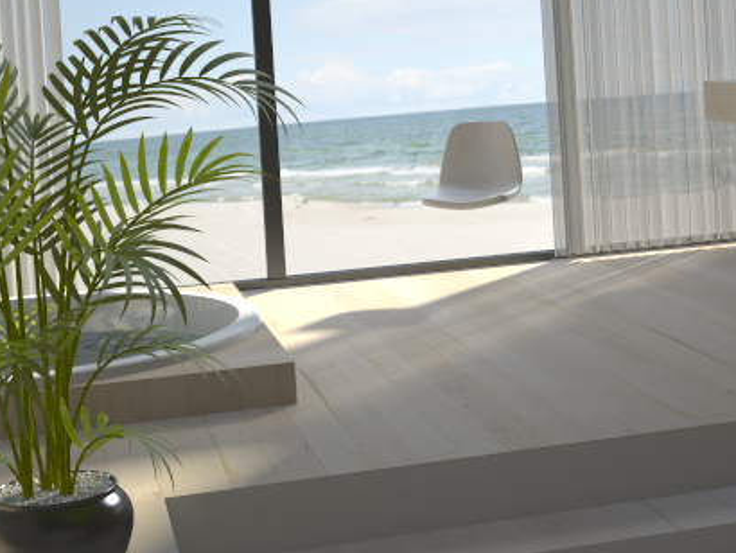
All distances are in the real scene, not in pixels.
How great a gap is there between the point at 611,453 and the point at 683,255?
3.06 meters

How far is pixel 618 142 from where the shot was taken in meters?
7.11

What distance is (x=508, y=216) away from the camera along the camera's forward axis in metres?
17.5

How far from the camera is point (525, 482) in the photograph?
4171 mm

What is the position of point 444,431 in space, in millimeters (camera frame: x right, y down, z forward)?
(210, 414, 4406)

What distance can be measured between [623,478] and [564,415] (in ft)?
1.02

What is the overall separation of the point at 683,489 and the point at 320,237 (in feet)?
43.6

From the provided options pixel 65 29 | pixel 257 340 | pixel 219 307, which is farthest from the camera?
pixel 65 29

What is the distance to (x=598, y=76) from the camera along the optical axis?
7060 millimetres

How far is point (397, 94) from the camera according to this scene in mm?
17275

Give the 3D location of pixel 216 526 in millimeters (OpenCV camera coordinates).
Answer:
(-362, 596, 4026)

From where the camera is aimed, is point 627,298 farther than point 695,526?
Yes

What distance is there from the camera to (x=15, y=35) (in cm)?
656

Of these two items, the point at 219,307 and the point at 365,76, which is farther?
the point at 365,76

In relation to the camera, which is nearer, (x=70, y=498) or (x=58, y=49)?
(x=70, y=498)

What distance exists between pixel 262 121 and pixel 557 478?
3125 mm

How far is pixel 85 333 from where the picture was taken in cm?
617

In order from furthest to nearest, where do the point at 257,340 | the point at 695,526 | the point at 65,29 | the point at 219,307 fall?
the point at 65,29 → the point at 219,307 → the point at 257,340 → the point at 695,526

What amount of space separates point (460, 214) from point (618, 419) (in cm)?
1313

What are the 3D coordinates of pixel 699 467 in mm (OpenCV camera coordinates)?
(877, 502, 4261)

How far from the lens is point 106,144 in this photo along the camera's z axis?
55.5 feet

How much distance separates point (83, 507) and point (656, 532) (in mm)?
1495

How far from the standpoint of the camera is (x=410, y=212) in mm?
17480
